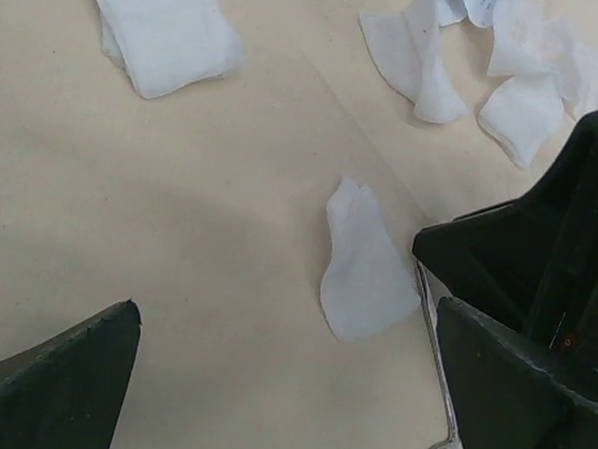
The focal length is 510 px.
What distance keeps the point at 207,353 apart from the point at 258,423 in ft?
0.119

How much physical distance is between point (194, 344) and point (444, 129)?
17.6 centimetres

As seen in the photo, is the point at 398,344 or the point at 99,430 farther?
the point at 398,344

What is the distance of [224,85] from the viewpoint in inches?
8.74

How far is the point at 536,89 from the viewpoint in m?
0.310

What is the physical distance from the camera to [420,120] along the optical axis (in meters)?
0.271

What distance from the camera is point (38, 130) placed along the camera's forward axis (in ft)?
0.609

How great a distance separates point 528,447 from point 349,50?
21.3 cm

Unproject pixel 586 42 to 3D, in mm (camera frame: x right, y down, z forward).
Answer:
(209, -132, 357)

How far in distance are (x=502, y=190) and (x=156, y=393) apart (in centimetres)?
21.7

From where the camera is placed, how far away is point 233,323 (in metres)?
0.208

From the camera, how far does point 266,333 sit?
0.702ft

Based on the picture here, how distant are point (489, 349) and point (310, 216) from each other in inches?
5.33

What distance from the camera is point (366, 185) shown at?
0.817 feet

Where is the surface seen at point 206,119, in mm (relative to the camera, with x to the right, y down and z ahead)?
(-39, -45, 216)

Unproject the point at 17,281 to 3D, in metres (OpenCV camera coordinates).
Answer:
(-0.096, 0.020, 0.175)

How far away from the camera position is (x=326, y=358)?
0.225m

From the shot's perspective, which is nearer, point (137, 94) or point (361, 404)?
point (137, 94)

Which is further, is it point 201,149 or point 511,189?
point 511,189

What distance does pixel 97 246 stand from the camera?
0.619 ft

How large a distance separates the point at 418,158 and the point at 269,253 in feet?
0.333

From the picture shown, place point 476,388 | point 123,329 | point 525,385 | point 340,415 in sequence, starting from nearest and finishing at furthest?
point 525,385 → point 476,388 → point 123,329 → point 340,415

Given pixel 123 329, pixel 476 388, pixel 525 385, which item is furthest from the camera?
pixel 123 329
